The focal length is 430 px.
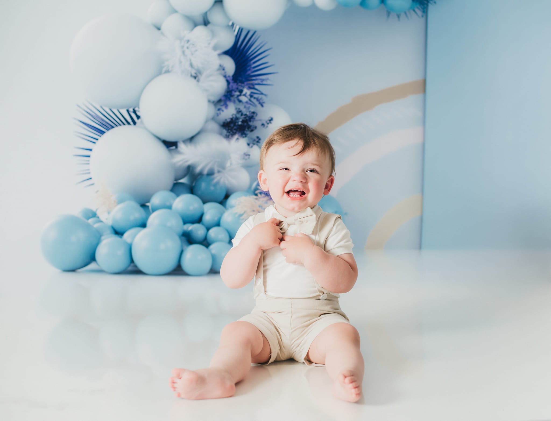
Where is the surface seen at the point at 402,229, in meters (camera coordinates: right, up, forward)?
(0.93, -0.14, 3.15)

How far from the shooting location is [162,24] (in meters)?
2.34

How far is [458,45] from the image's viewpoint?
290 centimetres

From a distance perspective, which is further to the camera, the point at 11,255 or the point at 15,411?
the point at 11,255

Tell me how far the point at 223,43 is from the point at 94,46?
659mm

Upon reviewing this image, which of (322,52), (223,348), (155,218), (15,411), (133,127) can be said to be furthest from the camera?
(322,52)

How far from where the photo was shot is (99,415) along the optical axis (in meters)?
0.66

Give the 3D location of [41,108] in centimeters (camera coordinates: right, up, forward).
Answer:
(-157, 69, 289)

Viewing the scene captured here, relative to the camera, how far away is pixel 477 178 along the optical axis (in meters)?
2.89

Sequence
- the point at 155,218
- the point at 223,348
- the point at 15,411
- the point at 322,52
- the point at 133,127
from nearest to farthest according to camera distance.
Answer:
the point at 15,411 < the point at 223,348 < the point at 155,218 < the point at 133,127 < the point at 322,52

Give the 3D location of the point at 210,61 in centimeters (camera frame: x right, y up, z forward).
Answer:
(-33, 76, 219)

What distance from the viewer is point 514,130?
8.78 ft

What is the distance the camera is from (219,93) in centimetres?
230

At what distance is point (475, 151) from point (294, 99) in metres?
1.28

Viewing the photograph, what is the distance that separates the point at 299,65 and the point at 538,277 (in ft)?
6.61

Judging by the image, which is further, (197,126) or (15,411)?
(197,126)

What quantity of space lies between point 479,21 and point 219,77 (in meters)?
1.79

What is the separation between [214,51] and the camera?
2.23 m

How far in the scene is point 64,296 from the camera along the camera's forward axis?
1.50 m

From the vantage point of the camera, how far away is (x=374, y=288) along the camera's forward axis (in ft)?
5.49

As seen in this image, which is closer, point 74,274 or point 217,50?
point 74,274

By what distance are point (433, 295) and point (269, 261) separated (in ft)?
2.84

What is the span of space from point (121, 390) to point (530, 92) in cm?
276
